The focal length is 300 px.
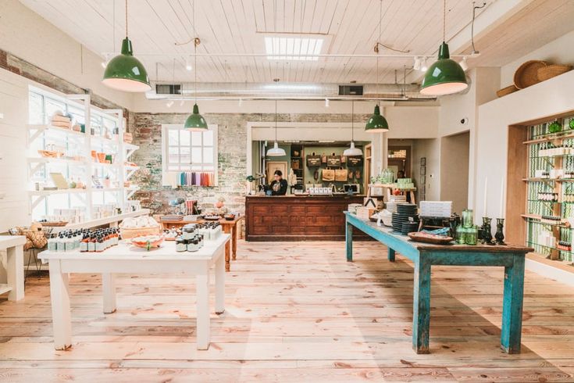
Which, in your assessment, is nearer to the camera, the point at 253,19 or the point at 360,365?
the point at 360,365

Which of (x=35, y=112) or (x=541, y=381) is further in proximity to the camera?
(x=35, y=112)

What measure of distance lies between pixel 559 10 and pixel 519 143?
230 cm

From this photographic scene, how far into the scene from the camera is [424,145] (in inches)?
384

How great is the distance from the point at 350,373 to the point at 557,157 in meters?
5.42

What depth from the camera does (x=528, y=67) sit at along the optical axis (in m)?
5.53

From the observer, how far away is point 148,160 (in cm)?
881

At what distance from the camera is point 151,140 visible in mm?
8789

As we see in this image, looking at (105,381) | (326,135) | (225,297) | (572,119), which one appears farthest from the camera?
(326,135)

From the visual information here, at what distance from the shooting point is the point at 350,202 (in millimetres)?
7594

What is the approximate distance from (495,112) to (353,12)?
370 cm

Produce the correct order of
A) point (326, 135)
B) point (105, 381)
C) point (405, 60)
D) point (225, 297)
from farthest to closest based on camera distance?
1. point (326, 135)
2. point (405, 60)
3. point (225, 297)
4. point (105, 381)

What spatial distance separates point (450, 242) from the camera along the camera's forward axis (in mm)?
2744

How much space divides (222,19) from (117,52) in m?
2.70

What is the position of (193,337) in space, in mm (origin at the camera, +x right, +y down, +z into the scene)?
(-920, 1430, 2902)

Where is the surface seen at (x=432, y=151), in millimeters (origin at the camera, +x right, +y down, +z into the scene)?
(4488, -1243, 9133)

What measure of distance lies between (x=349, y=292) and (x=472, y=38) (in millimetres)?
4834

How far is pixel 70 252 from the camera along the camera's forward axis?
2.63 metres

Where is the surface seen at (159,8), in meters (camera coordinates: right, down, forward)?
(-2.06, -2.95, 4.78)

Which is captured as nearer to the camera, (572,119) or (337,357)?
(337,357)

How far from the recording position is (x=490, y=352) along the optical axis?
266 centimetres

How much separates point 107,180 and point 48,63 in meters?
2.51

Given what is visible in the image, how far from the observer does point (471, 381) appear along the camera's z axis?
229 centimetres
